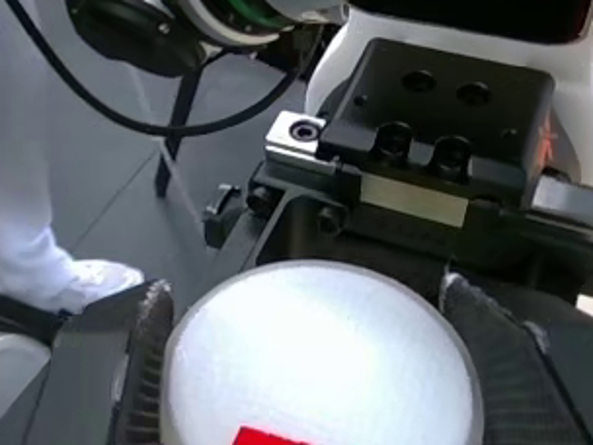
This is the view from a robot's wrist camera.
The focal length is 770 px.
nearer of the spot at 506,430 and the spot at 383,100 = the spot at 506,430
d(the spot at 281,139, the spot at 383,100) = 0.02 meters
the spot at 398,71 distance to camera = 0.14 meters
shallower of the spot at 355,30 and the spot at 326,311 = the spot at 326,311
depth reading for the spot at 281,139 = 0.14 meters
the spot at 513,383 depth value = 0.08 meters
